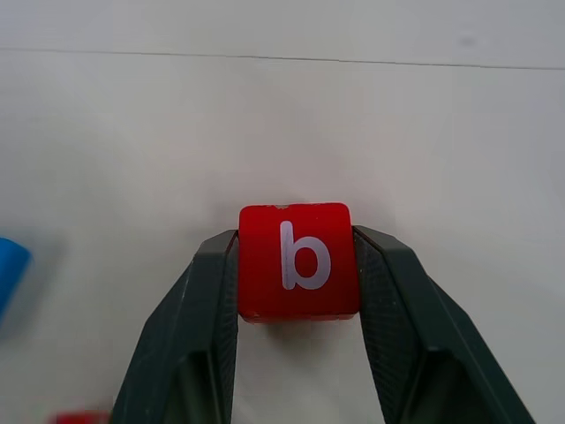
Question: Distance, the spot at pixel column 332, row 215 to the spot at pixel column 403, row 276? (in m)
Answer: 0.033 m

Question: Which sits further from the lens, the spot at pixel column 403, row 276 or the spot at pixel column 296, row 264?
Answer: the spot at pixel column 296, row 264

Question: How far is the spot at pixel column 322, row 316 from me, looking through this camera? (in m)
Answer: 0.090 m

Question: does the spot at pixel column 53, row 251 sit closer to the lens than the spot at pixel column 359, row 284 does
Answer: no

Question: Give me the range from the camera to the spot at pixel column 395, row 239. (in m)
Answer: 0.084 m

